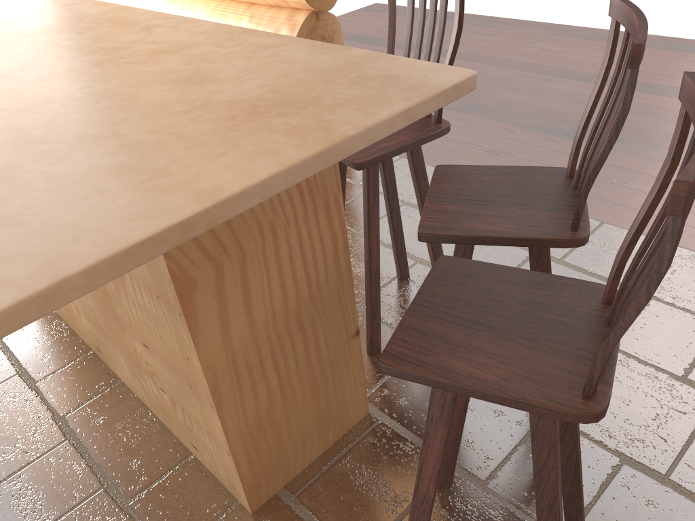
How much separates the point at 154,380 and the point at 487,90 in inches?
141

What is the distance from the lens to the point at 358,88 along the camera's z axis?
1.31 m

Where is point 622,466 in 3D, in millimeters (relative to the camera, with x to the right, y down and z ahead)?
(865, 649, 1895)

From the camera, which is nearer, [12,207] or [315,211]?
[12,207]

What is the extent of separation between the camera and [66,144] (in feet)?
4.00

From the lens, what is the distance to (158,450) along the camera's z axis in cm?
214

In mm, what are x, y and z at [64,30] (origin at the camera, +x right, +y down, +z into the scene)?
(-992, -807, 2107)

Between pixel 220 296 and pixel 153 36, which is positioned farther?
pixel 153 36

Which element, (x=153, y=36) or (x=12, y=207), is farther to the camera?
(x=153, y=36)

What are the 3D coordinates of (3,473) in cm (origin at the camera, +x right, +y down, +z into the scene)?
(-122, 75, 213)

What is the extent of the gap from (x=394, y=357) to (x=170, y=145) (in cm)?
60

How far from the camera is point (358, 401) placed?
2100 millimetres

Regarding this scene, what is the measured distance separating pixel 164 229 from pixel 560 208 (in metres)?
1.07

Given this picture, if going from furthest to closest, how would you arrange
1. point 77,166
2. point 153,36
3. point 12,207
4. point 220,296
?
point 153,36, point 220,296, point 77,166, point 12,207

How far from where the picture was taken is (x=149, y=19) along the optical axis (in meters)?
2.10

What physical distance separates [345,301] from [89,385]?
1263mm

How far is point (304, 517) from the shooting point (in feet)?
6.13

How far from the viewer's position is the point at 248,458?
5.84 ft

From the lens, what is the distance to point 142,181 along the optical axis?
104cm

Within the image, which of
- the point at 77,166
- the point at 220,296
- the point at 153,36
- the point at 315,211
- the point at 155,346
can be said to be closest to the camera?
the point at 77,166

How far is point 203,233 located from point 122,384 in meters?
1.33

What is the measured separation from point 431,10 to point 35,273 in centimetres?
164

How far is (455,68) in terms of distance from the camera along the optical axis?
1.35 meters
